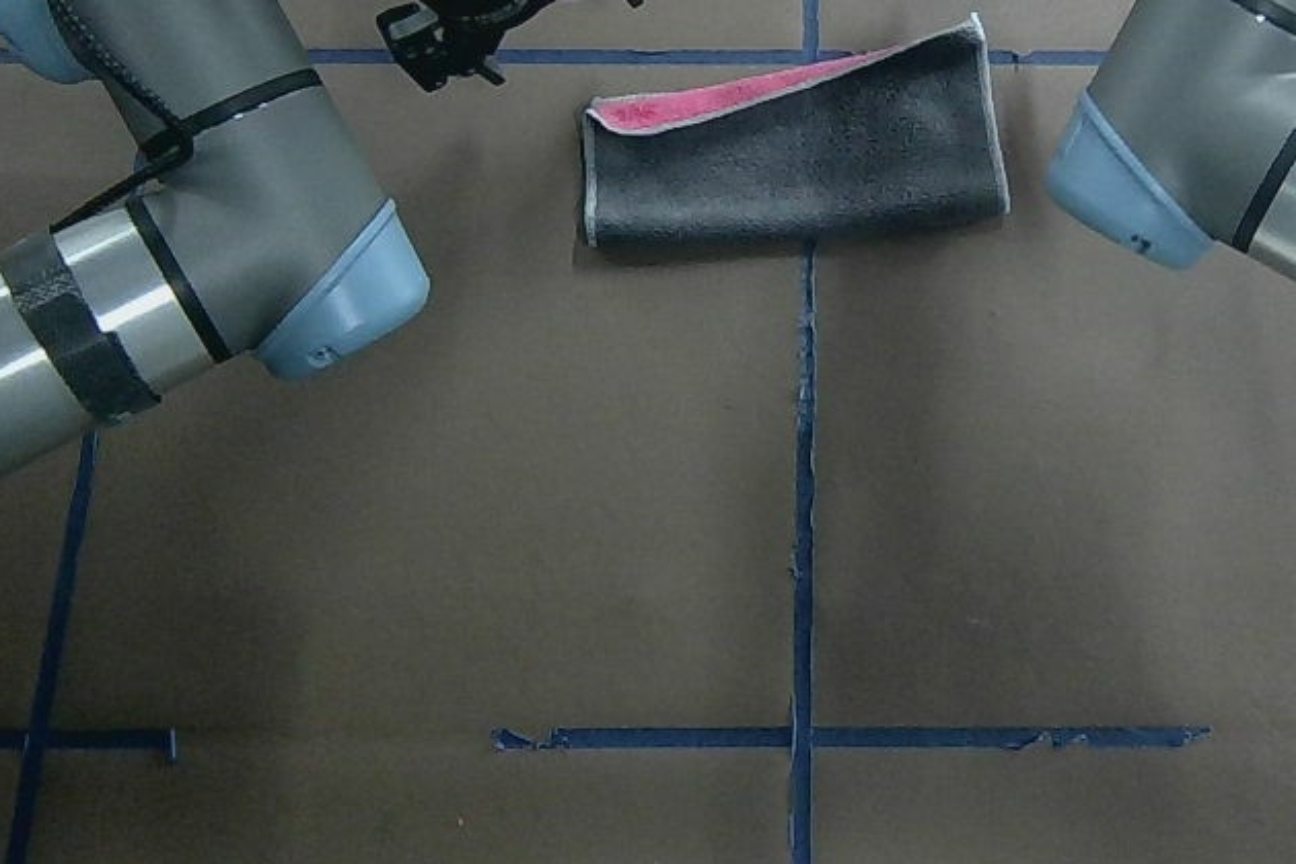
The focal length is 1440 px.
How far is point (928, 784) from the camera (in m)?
0.743
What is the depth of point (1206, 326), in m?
0.836
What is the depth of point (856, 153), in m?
0.865
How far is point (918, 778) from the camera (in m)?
0.744
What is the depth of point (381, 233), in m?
0.588
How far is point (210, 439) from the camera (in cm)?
81.3
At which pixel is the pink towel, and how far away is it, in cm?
(902, 132), 87.7 cm
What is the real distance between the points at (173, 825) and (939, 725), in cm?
39.7
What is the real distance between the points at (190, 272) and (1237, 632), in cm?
55.6
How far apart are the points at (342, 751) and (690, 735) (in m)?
0.181
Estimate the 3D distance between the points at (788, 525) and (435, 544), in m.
0.195
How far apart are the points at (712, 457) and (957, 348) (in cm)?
15.3
